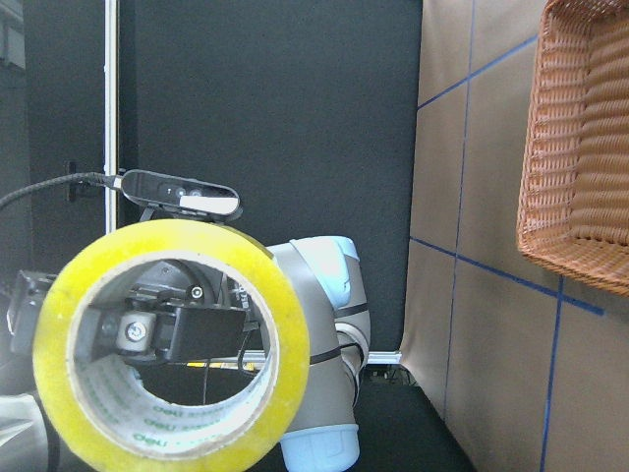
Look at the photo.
**Question:** Tell me the distance from the viewpoint to the spot at (223, 38). [meters] Round it.
**Answer:** It's 1.4 m away.

**Question:** Distance of the spot at (196, 123) from the lens, in meters? Round it.
**Answer:** Roughly 1.4 m.

**Question:** Compute the depth of the spot at (596, 45) in camera coordinates. [meters] Round it.
**Answer:** 0.6 m from the camera.

**Question:** In three-dimensional space, how far apart are the spot at (339, 388) and the spot at (196, 123), in meters? Round it.
**Answer:** The distance is about 1.2 m.

**Question:** What's the depth of the spot at (126, 68) in this frame, in meters? Round it.
**Answer:** That's 1.4 m.

**Question:** Pick the nearer of the spot at (339, 388) and the spot at (92, 211).
**Answer:** The spot at (339, 388) is nearer the lens.

